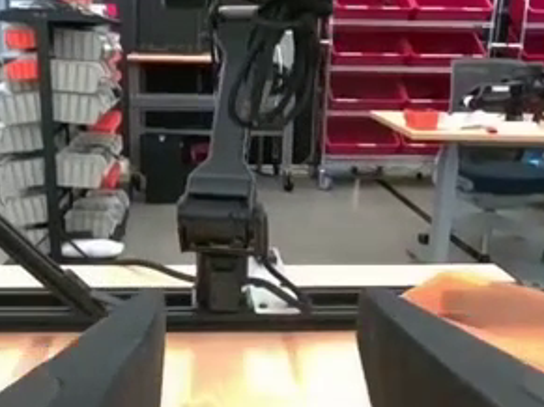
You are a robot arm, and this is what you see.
In this picture, how far from the camera is the point at (249,342)? 0.61m
What's the 3D distance the point at (27,196) to the point at (429,161)? 3.02m
How do the point at (429,161) and the point at (27,196) compare, which is closer to the camera? The point at (27,196)
Now determine: the point at (483,224) or the point at (468,75), which is farther from the camera? The point at (483,224)
What is the distance between the point at (505,101) and the point at (483,224), measured point to point? 1.09m
How far off is the point at (505,101) from whoever took this picture? 2.65m
Estimate the camera's range to the point at (490,210). 3.31m
